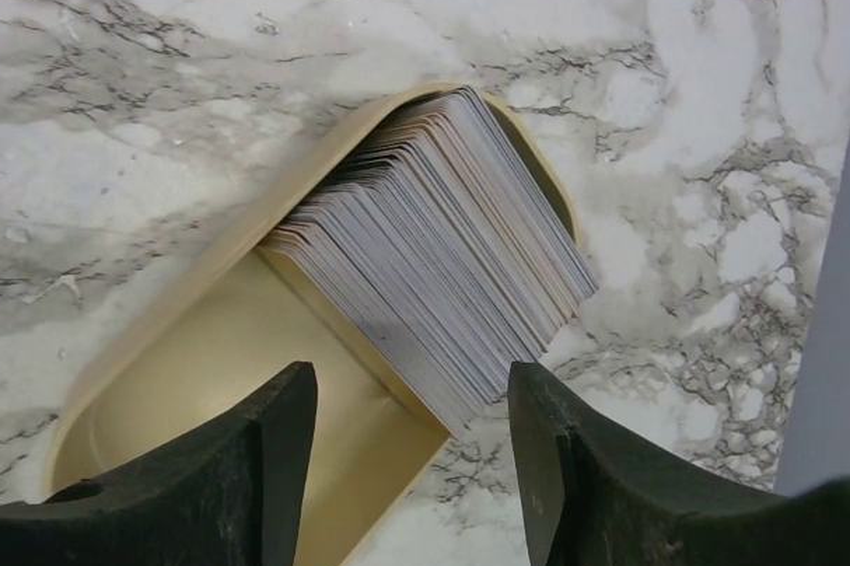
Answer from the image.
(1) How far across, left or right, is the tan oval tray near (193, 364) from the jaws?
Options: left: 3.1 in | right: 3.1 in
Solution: left: 3.1 in
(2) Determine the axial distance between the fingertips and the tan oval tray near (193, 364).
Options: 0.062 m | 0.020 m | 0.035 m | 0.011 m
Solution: 0.035 m
